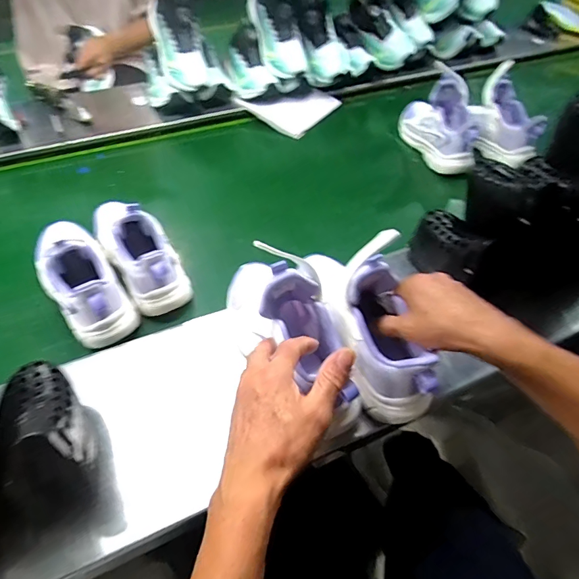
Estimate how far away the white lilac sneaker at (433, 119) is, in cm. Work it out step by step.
Opposite edges: (437, 60), (437, 173)
True size across the line of sight ~ 23.7 cm
Apparent size = 173 - 60 = 113 px
Focal length ~ 400 px
Depth = focal length * true size / apparent size = 400 * 23.7 / 113 = 83.9 cm
